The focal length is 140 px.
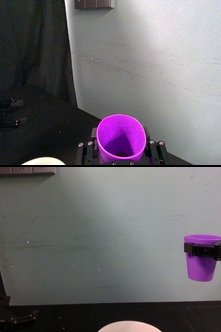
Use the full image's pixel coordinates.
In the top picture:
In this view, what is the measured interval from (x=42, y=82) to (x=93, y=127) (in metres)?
0.59

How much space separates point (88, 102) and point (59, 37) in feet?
1.67

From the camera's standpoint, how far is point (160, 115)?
2.442 feet

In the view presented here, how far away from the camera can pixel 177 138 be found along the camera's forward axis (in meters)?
0.73

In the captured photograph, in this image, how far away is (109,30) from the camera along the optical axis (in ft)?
2.56

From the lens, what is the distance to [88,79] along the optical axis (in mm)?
980

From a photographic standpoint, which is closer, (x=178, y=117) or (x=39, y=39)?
(x=178, y=117)

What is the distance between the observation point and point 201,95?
0.60m

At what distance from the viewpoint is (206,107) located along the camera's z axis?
607 mm

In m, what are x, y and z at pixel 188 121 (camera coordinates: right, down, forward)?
(0.387, 0.192, 0.668)

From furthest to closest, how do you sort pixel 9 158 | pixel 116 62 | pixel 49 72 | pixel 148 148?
pixel 49 72, pixel 116 62, pixel 9 158, pixel 148 148

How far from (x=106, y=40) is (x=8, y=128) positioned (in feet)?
2.07

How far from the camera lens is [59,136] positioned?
1.577 feet

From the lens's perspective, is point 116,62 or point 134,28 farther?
point 116,62

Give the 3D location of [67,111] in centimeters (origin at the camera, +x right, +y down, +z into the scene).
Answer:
(-19.3, 13.2, 61.9)

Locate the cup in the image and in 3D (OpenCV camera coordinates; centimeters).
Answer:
(120, 132), at (1.2, 6.1, 16.5)

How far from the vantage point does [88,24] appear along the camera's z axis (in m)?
0.85

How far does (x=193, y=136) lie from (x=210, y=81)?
0.30m
